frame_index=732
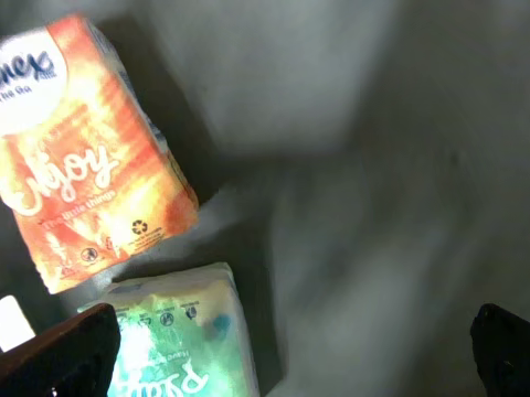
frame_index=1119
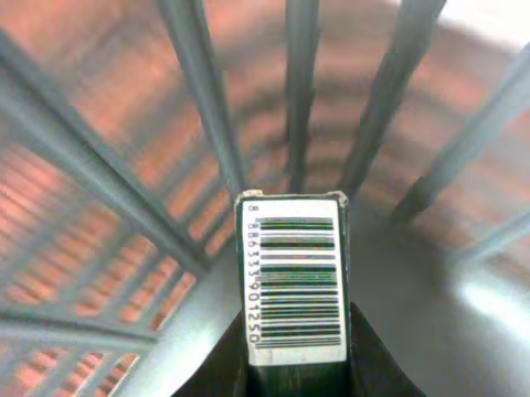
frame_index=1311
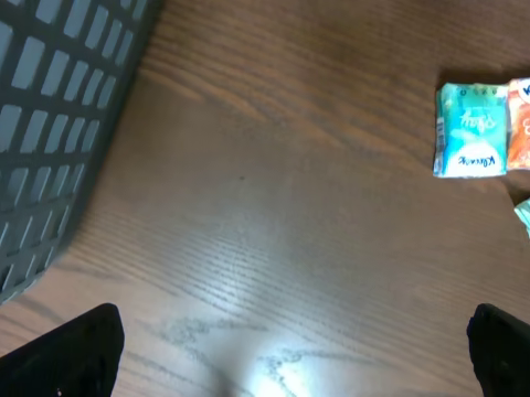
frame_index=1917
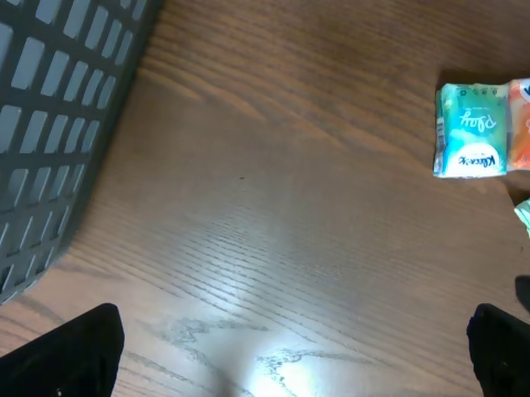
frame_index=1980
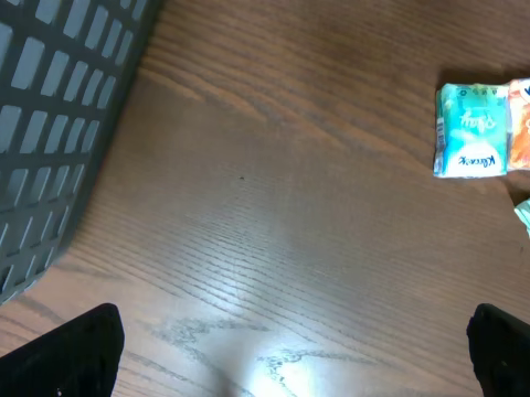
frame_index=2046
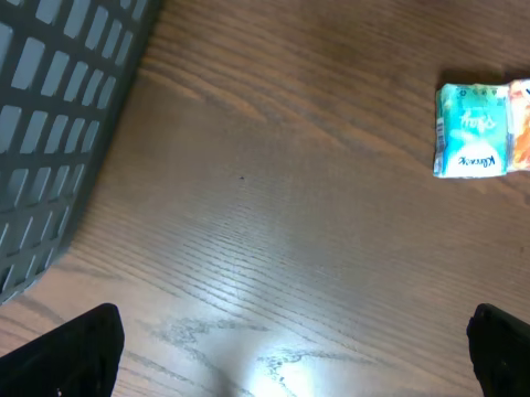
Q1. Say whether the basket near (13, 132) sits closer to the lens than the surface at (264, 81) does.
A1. yes

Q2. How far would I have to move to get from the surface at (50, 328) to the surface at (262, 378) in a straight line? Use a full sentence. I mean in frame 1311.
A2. From the surface at (50, 328) to the surface at (262, 378) it is 213 millimetres.

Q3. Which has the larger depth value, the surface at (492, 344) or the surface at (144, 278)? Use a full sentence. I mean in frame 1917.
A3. Of the surface at (492, 344) and the surface at (144, 278), the one sitting further away is the surface at (144, 278).

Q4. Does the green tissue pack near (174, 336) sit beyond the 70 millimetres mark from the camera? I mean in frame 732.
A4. yes

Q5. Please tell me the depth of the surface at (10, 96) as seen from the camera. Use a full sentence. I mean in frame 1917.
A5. In camera coordinates, the surface at (10, 96) has a depth of 187 millimetres.

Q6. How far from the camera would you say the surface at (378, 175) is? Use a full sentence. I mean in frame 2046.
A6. The scene depth at the surface at (378, 175) is 314 millimetres.

